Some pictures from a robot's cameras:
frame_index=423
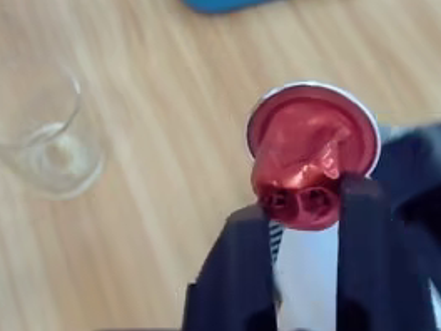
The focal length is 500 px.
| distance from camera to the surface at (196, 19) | 49.5 cm |
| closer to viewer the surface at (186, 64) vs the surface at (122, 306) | The surface at (122, 306) |
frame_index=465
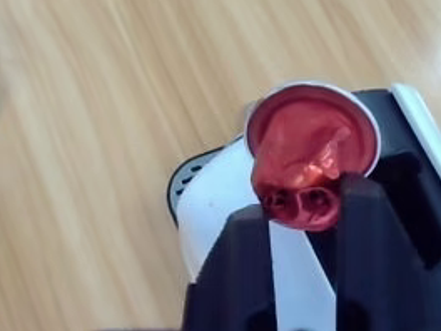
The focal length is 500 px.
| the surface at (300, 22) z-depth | 42.7 cm |
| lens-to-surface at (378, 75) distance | 41.3 cm |
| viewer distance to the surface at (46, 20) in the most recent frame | 41.0 cm |
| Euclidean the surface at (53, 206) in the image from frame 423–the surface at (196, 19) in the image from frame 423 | 21.8 cm |
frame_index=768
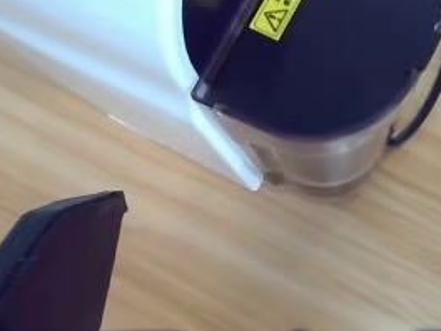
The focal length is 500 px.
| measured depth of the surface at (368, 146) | 20.1 cm |
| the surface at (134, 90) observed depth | 21.9 cm |
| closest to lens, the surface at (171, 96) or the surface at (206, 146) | The surface at (171, 96) |
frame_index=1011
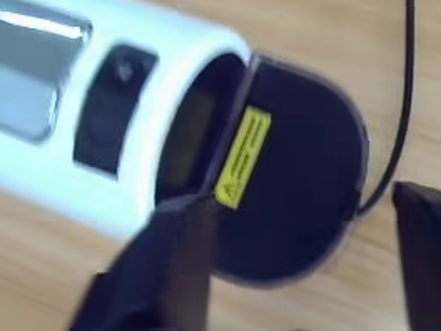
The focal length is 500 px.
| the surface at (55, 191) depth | 21.2 cm |
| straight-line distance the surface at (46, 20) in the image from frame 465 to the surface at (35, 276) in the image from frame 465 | 19.4 cm |
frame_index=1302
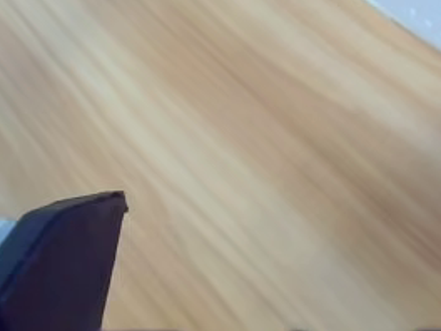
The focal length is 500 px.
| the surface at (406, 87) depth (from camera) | 29.2 cm |
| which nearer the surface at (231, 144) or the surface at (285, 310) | The surface at (285, 310) |
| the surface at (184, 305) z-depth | 30.6 cm |
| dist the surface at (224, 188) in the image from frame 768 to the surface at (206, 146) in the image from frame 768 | 10.3 cm |
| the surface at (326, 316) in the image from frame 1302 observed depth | 26.9 cm |
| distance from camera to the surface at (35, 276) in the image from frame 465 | 33.8 cm |
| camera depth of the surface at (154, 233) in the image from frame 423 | 39.7 cm |
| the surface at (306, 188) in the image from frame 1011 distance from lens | 22.0 cm |
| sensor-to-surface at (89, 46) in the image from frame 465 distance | 40.5 cm |
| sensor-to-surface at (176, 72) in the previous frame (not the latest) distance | 18.9 cm |
